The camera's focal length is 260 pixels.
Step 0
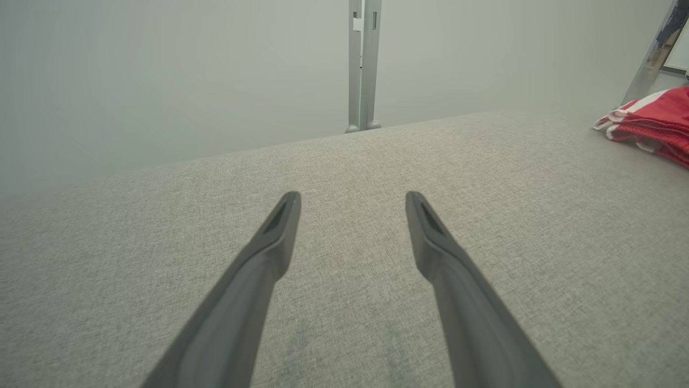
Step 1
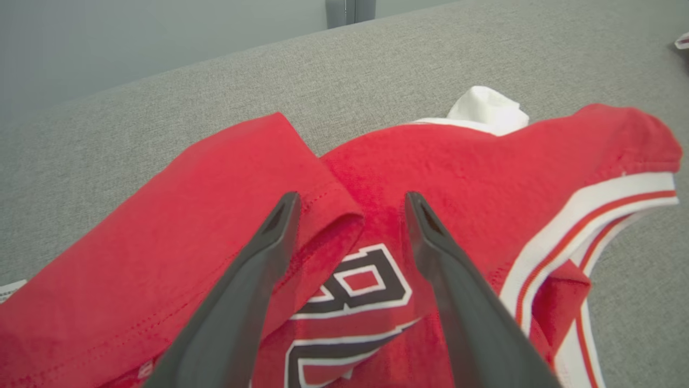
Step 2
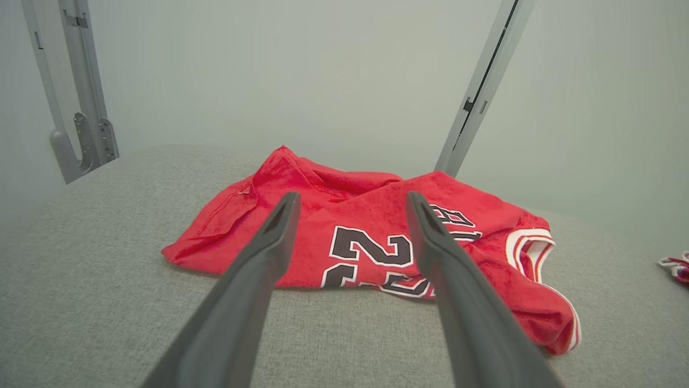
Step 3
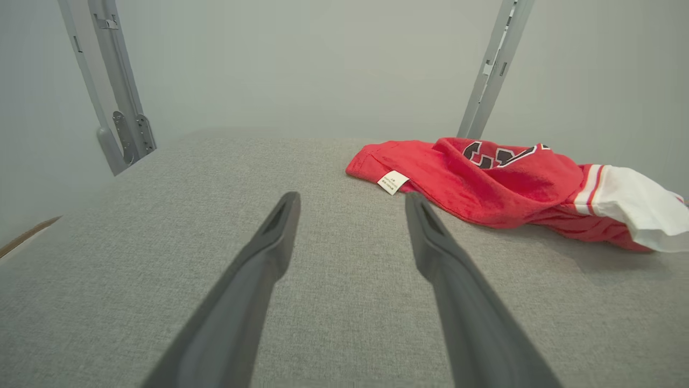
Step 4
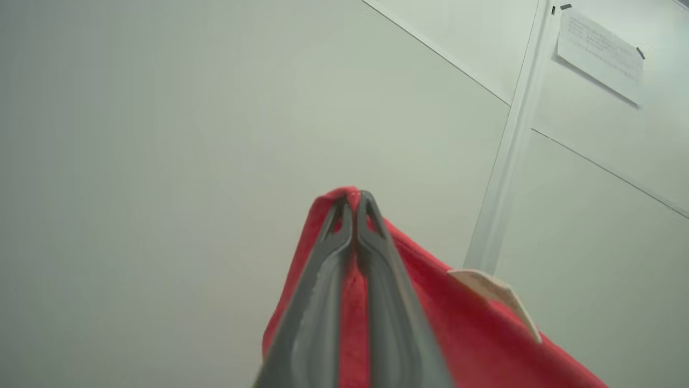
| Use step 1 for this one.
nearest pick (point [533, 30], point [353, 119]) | Point [353, 119]. |
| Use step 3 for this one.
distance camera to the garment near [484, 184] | 29.1 cm. |
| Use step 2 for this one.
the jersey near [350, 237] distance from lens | 27.3 cm. |
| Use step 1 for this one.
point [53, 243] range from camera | 16.6 cm. |
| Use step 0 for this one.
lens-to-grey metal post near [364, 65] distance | 64.5 cm. |
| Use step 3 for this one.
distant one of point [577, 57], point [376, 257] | Point [577, 57]. |
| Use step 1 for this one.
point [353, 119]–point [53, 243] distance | 22.4 cm. |
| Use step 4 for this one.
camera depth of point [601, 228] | 60.0 cm. |
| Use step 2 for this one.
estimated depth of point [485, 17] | 60.8 cm. |
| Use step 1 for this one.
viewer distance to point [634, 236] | 16.5 cm. |
